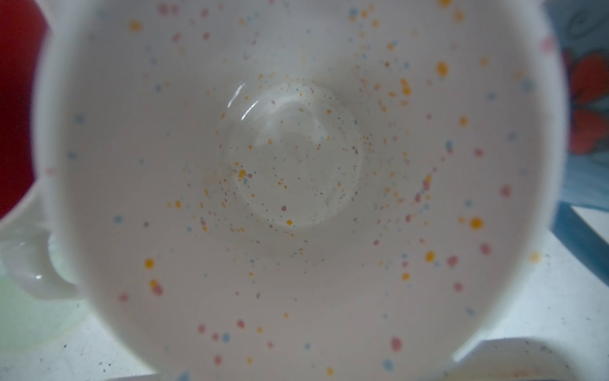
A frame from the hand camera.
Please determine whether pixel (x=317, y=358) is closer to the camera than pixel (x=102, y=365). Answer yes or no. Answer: yes
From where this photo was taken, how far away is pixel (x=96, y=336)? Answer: 15.2 centimeters
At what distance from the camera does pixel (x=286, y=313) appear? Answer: 7.6 centimeters
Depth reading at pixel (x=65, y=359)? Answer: 15.2 centimeters
